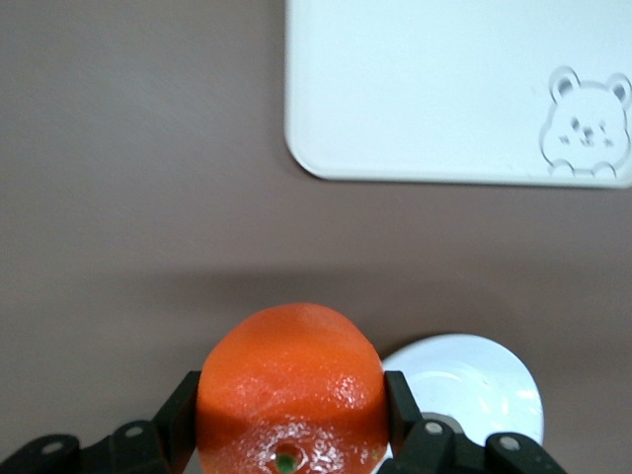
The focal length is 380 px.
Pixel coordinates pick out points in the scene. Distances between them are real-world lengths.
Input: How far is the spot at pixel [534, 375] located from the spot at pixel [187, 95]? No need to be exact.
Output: 0.43 m
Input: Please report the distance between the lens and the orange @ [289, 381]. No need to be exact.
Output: 0.12 m
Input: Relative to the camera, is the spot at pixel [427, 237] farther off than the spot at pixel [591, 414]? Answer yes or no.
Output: no
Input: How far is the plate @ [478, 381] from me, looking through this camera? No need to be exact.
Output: 0.35 m
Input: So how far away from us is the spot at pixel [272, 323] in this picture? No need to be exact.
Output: 0.14 m
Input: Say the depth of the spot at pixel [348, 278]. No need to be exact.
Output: 0.33 m
